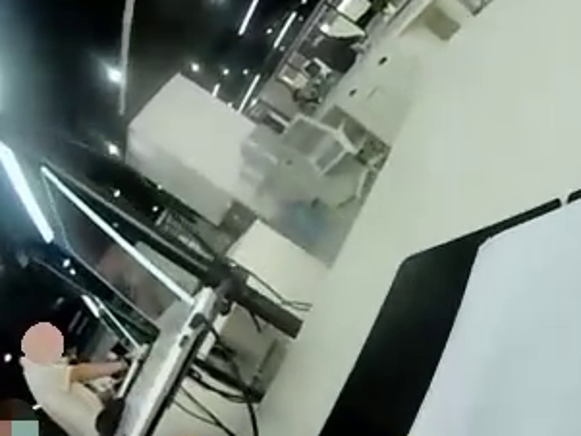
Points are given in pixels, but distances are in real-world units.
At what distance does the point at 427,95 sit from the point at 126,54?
12.058ft

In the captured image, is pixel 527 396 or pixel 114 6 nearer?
pixel 527 396

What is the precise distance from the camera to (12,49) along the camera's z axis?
243.1 cm

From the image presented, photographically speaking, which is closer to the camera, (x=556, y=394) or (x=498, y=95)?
(x=556, y=394)

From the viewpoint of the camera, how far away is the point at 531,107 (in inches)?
13.08

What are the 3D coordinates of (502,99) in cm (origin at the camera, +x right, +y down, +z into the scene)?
(23.6, -14.1, 40.3)

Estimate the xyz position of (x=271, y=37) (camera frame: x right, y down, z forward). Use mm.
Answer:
(-247, -2384, 4998)

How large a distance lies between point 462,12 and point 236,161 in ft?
8.973

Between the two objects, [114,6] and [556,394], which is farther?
[114,6]

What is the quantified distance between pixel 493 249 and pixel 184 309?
0.342 m

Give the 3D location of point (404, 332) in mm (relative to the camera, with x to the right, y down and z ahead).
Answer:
(90, 88, 301)

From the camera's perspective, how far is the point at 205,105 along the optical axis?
4643mm

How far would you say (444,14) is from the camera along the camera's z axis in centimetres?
262.0

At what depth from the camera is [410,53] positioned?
2.303 m

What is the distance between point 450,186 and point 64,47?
11.823 ft

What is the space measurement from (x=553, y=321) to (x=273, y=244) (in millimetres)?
1797

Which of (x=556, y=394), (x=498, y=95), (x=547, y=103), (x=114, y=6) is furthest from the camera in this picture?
(x=114, y=6)

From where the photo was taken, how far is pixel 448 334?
9.83 inches

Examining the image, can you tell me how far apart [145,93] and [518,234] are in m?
4.833

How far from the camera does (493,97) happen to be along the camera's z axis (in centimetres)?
43.1

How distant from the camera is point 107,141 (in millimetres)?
4440

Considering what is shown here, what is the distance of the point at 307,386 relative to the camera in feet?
1.273

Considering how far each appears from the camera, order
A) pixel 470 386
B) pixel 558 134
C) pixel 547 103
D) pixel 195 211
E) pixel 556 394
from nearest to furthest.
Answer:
pixel 556 394 → pixel 470 386 → pixel 558 134 → pixel 547 103 → pixel 195 211
